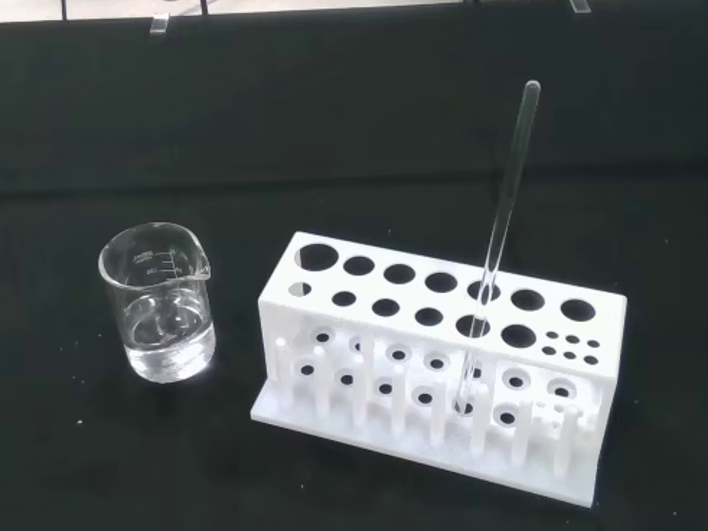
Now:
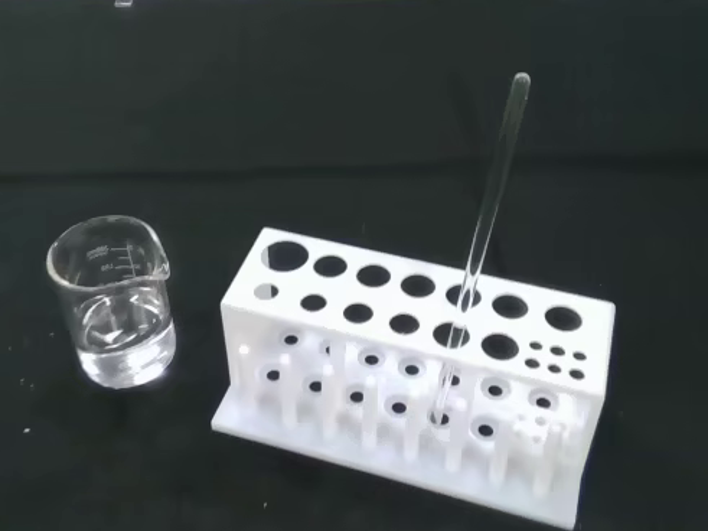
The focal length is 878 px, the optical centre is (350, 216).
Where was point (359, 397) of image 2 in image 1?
[388, 389]
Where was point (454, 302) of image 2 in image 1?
[475, 296]
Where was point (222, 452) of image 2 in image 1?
[262, 440]
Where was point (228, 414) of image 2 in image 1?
[266, 405]
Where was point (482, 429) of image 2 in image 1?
[504, 417]
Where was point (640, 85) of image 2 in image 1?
[652, 97]
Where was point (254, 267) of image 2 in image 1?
[288, 267]
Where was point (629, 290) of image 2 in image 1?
[643, 288]
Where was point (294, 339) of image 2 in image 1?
[326, 337]
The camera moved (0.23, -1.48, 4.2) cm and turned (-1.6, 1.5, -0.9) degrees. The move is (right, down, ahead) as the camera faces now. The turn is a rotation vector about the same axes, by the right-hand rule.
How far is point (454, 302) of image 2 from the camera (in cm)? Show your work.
Same point in image 1: (475, 296)
Lens distortion: small
Corrected for the turn = (475, 296) rotated by (1.6, -1.5, 0.9) degrees = (450, 273)
Disparity in y = 273 - 302 = -29 px
Pixels from centre = 273 - 216 = 57 px
Depth = (focal length * move down - pixels from centre * move ahead) / disparity = (878 * (-1.48) - 57 * 4.2) / (-29) = (-1299.44 - 239.4) / (-29) = -1538.84 / (-29) = 53.1 cm
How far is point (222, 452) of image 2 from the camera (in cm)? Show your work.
Same point in image 1: (262, 440)
Lens distortion: small
Corrected for the turn = (262, 440) rotated by (1.6, -1.5, 0.9) degrees = (236, 413)
Disparity in y = 413 - 452 = -39 px
Pixels from centre = 413 - 216 = 197 px
Depth = (focal length * move down - pixels from centre * move ahead) / disparity = (878 * (-1.48) - 197 * 4.2) / (-39) = (-1299.44 - 827.4) / (-39) = -2126.84 / (-39) = 54.5 cm
